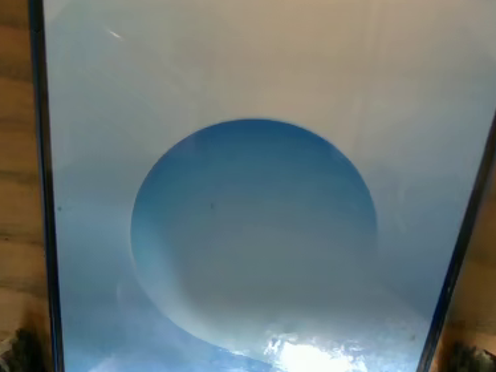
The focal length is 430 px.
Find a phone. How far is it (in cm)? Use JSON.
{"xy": [273, 109], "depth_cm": 6.9}
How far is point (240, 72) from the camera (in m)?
0.067
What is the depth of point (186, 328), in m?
0.085
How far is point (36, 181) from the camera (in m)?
0.082
